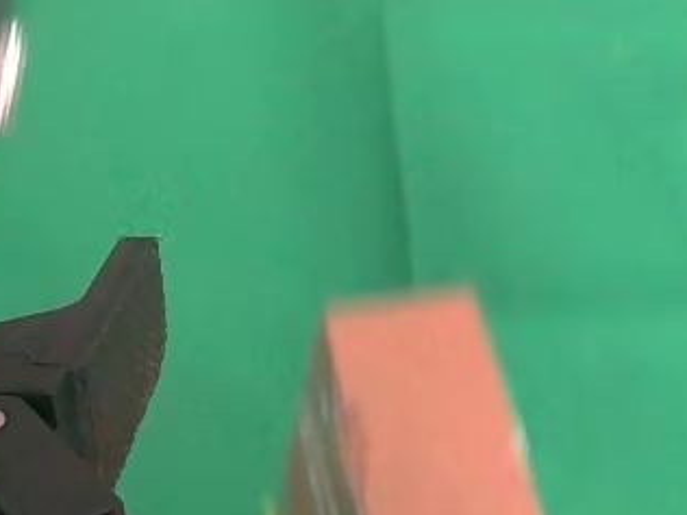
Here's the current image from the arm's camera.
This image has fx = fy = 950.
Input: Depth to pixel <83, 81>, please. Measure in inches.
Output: 26.6
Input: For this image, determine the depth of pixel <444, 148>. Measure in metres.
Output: 0.672
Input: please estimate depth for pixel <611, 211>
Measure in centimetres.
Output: 65.6
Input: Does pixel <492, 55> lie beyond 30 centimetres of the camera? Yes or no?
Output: yes
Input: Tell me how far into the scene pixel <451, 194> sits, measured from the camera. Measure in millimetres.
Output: 652
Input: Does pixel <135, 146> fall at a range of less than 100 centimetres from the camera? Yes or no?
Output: yes
